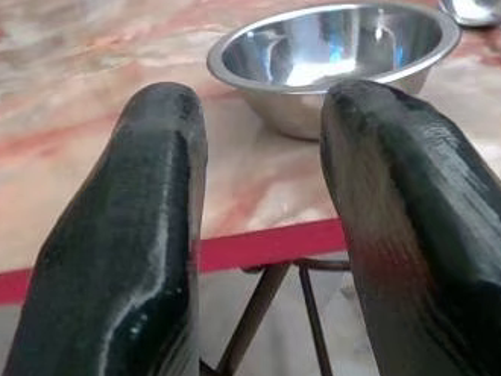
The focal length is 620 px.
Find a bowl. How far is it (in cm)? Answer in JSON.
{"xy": [330, 55], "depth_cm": 35.5}
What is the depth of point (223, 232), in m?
0.265
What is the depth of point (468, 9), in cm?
40.3
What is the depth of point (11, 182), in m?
0.349
